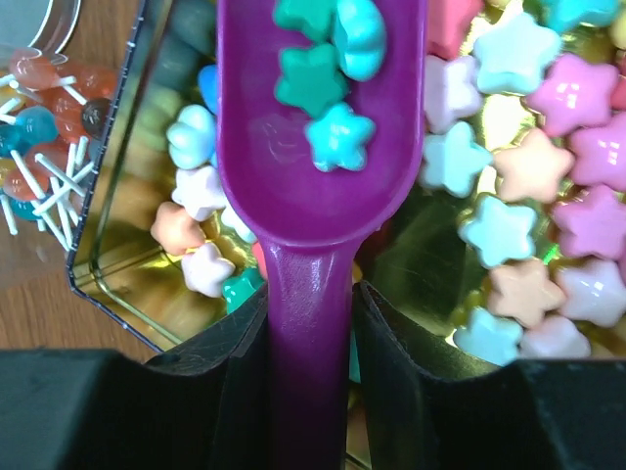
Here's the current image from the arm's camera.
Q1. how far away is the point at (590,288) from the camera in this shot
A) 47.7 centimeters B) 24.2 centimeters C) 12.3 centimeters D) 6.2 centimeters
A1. C) 12.3 centimeters

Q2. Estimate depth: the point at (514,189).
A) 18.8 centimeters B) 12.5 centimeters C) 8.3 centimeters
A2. B) 12.5 centimeters

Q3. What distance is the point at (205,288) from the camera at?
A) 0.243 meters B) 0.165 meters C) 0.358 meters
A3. B) 0.165 meters

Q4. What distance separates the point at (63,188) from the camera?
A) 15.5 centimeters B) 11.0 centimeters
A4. A) 15.5 centimeters

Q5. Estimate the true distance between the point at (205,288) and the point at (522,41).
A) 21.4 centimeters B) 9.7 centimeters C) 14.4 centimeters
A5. C) 14.4 centimeters

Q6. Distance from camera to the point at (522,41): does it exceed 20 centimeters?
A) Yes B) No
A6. B) No

